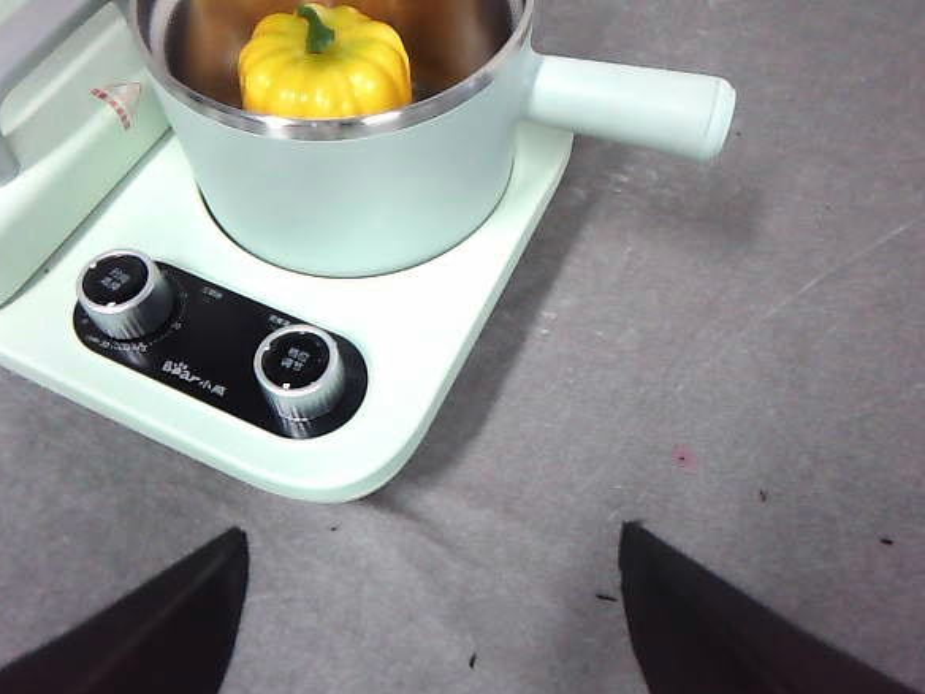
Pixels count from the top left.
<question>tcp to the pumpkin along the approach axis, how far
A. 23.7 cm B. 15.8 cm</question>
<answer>A. 23.7 cm</answer>
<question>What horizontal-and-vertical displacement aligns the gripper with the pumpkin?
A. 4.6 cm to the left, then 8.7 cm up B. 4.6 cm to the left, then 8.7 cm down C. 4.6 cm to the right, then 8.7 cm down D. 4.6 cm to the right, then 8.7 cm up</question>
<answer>A. 4.6 cm to the left, then 8.7 cm up</answer>
